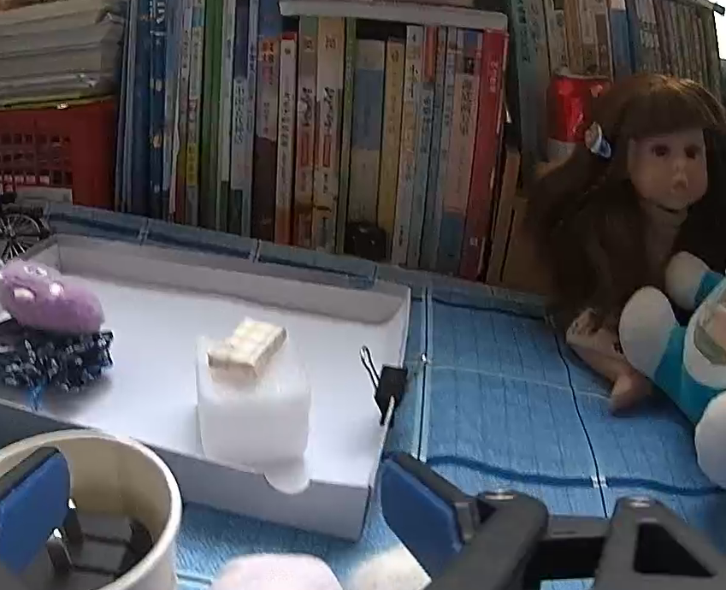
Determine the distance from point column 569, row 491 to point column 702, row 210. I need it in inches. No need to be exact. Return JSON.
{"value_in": 10}
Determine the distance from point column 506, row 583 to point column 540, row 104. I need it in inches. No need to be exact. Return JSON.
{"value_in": 21}
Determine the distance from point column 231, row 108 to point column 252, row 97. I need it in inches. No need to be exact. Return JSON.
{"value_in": 1}
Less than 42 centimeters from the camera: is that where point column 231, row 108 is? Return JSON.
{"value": false}
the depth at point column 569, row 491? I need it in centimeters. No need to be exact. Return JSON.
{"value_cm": 33}
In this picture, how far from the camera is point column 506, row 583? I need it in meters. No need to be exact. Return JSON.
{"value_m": 0.07}
